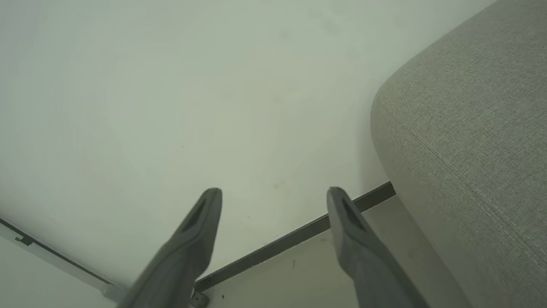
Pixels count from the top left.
Query: Looking at this photo, what's the depth of the seat at <522, 135>? Tell me briefly.
Result: Its depth is about 20.6 cm.
Query: Looking at this photo, what's the depth of the spot at pixel <375, 206>? Tell me briefly.
Result: Its depth is about 67.8 cm.
Query: Looking at this photo, what's the depth of the spot at pixel <320, 141>? Tell me briefly.
Result: Its depth is about 59.2 cm.
Query: Looking at this photo, what's the depth of the spot at pixel <80, 39>? Tell me briefly.
Result: Its depth is about 49.2 cm.
Query: Looking at this photo, what's the depth of the spot at pixel <251, 101>? Tell me briefly.
Result: Its depth is about 54.8 cm.
